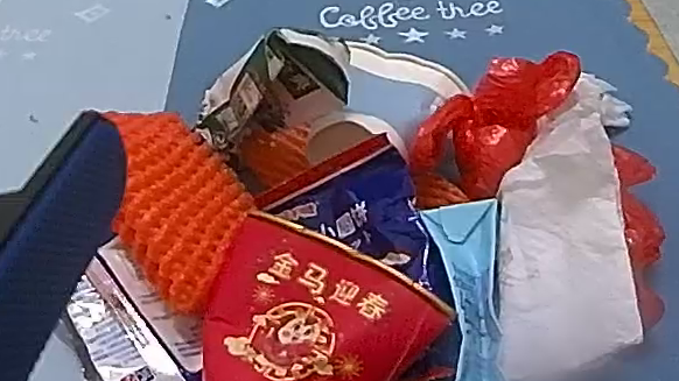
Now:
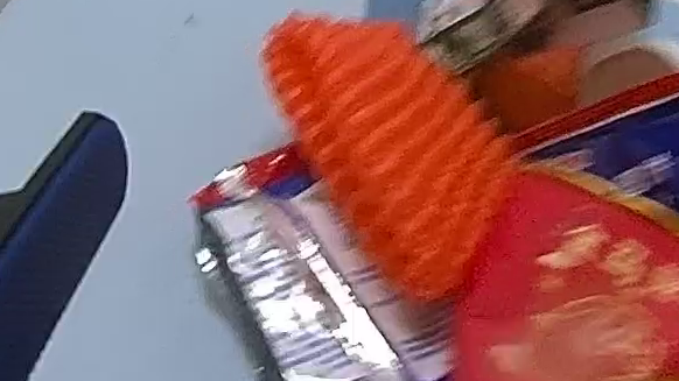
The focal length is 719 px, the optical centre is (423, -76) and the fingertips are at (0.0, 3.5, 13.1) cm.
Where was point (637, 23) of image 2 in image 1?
[340, 103]
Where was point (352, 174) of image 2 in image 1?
[130, 224]
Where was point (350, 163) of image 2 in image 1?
[127, 217]
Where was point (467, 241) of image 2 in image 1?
[208, 267]
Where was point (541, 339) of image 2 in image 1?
[257, 333]
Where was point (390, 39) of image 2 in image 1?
[163, 124]
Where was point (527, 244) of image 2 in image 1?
[248, 267]
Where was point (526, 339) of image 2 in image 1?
[248, 333]
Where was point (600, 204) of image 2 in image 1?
[299, 237]
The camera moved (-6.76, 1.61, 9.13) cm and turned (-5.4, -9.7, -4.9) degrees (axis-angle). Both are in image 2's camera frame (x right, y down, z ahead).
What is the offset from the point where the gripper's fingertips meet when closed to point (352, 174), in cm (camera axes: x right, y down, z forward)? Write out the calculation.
Match in image 1: (130, 224)
Lens distortion: too large to triangulate
Estimated depth ~ 22.1 cm
Right of the camera ~ -2.3 cm
Down from the camera ~ 8.1 cm
From the fingertips = (right, down, depth) - fingertips = (-2.3, 8.1, 22.1) - (0.0, 3.5, 13.1) = (-2.3, 4.6, 9.0) cm
Between the fingers? no
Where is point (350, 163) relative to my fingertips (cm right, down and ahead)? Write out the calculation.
Match in image 1: (127, 217)
Lens distortion: too large to triangulate
Estimated depth ~ 22.1 cm
Right of the camera ~ -2.3 cm
Down from the camera ~ 7.7 cm
From the fingertips = (right, down, depth) - fingertips = (-2.3, 7.7, 22.1) - (0.0, 3.5, 13.1) = (-2.3, 4.2, 9.0) cm
Between the fingers? no
